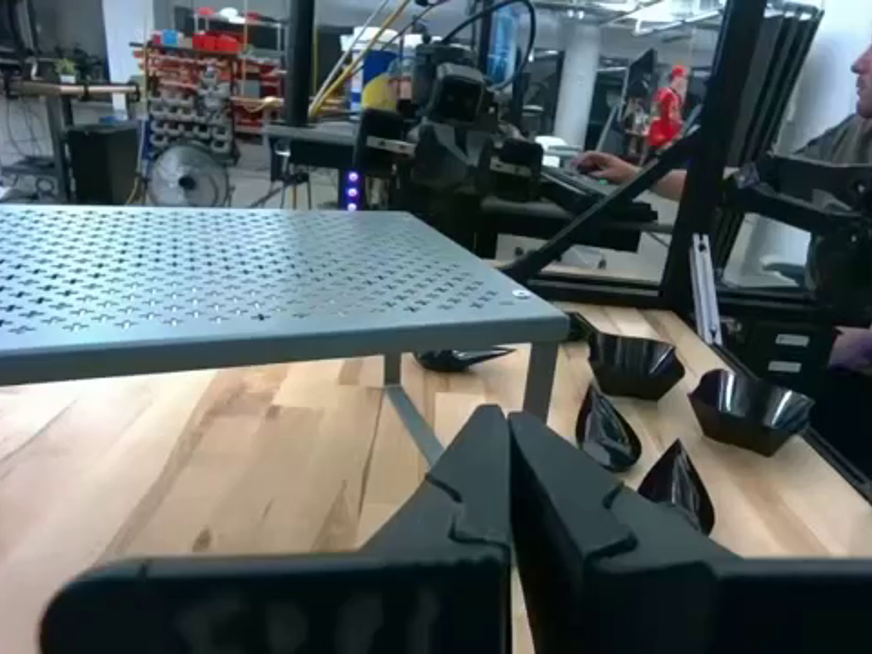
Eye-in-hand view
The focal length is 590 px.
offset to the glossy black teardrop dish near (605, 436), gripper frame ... right: 9.9 cm, then down: 17.1 cm, then forward: 29.5 cm
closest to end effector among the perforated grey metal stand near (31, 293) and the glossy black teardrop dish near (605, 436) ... the perforated grey metal stand
